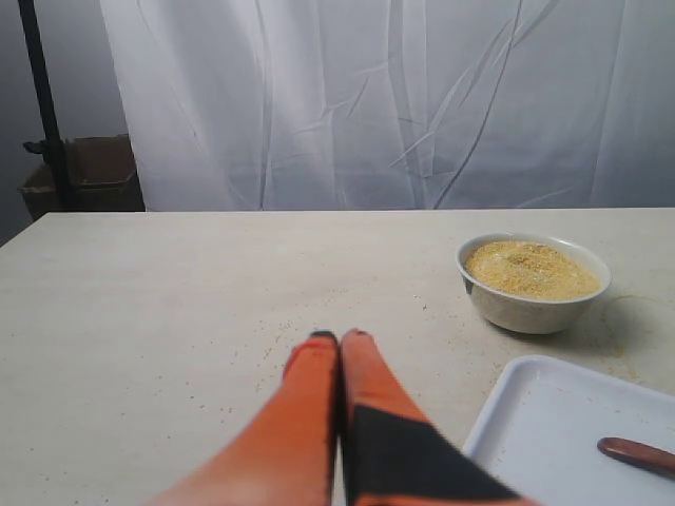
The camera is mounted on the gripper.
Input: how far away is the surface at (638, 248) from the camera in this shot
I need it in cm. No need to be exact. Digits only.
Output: 61
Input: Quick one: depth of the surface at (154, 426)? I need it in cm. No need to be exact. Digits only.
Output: 39
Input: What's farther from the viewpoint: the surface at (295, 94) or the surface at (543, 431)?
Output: surface at (295, 94)
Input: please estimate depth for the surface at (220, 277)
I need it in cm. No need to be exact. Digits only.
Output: 58
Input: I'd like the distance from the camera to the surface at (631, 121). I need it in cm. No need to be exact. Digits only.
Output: 76
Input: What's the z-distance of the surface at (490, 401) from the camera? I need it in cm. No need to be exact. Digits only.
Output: 39
